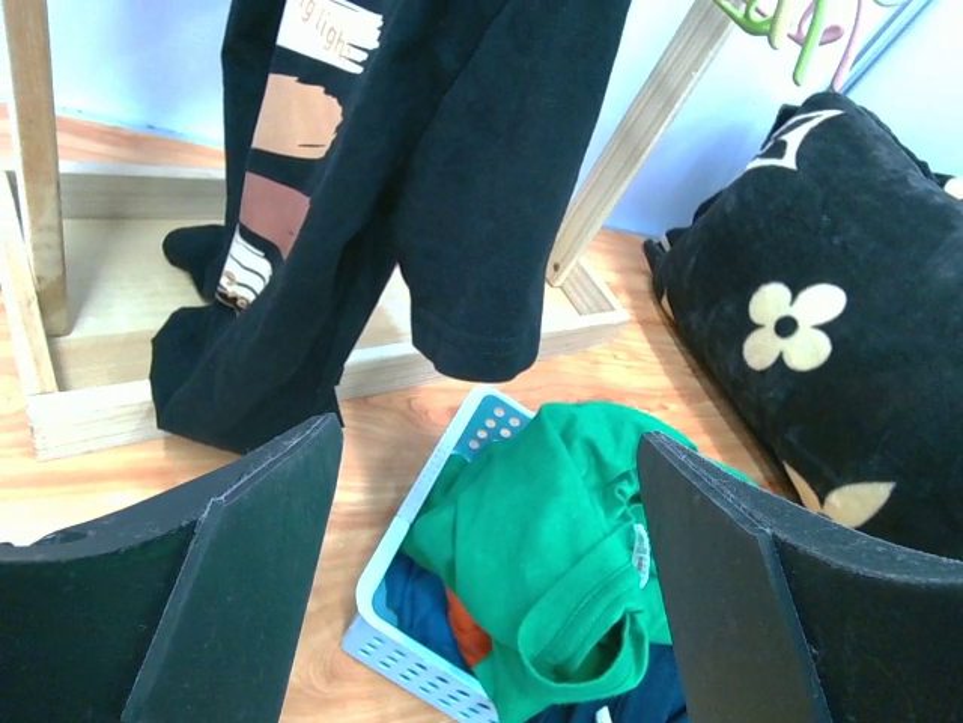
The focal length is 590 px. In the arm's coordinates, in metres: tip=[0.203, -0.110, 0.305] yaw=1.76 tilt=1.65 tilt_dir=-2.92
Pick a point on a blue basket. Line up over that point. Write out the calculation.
Blue basket: at (489, 417)
Spot straight below the gripper: (269, 717)
Error right in the picture: about 0.106 m
Error up in the picture: about 0.217 m
Picture right, in the arm's axes = (cos(yaw), sin(yaw)) = (cos(1.76), sin(1.76)) = (-0.188, 0.982)
Picture up, in the arm's axes = (-sin(yaw), cos(yaw)) = (-0.982, -0.188)
Move = error right * picture right + error up * picture up = 0.106 * (-0.188, 0.982) + 0.217 * (-0.982, -0.188) = (-0.233, 0.063) m
Goal = tip + move = (0.203, -0.110) + (-0.233, 0.063) = (-0.030, -0.047) m
Length of the move = sqrt((-0.233)^2 + 0.063^2) = 0.241 m
Lined up before the move (within 0.02 m)? 0.241 >= 0.02, so no
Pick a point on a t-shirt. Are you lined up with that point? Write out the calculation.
T-shirt: at (410, 134)
Spot straight below the gripper: (269, 717)
Error right in the picture: about -0.039 m, ignoring height (the point only appears right of the landing spot because of the viewpoint)
Error up in the picture: about 0.144 m
Picture right, in the arm's axes = (cos(yaw), sin(yaw)) = (cos(1.76), sin(1.76)) = (-0.188, 0.982)
Picture up, in the arm's axes = (-sin(yaw), cos(yaw)) = (-0.982, -0.188)
Move = error right * picture right + error up * picture up = -0.039 * (-0.188, 0.982) + 0.144 * (-0.982, -0.188) = (-0.134, -0.065) m
Goal = tip + move = (0.203, -0.110) + (-0.134, -0.065) = (0.069, -0.175) m
Length of the move = sqrt((-0.134)^2 + (-0.065)^2) = 0.149 m
Lined up (within 0.02 m)? 0.149 >= 0.02, so no
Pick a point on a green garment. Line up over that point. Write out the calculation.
Green garment: at (527, 527)
Spot straight below the gripper: (269, 717)
Error right in the picture: about 0.086 m
Error up in the picture: about 0.065 m
Picture right, in the arm's axes = (cos(yaw), sin(yaw)) = (cos(1.76), sin(1.76)) = (-0.188, 0.982)
Picture up, in the arm's axes = (-sin(yaw), cos(yaw)) = (-0.982, -0.188)
Move = error right * picture right + error up * picture up = 0.086 * (-0.188, 0.982) + 0.065 * (-0.982, -0.188) = (-0.080, 0.072) m
Goal = tip + move = (0.203, -0.110) + (-0.080, 0.072) = (0.123, -0.038) m
Length of the move = sqrt((-0.080)^2 + 0.072^2) = 0.108 m
Lined up before the move (within 0.02 m)? 0.108 >= 0.02, so no
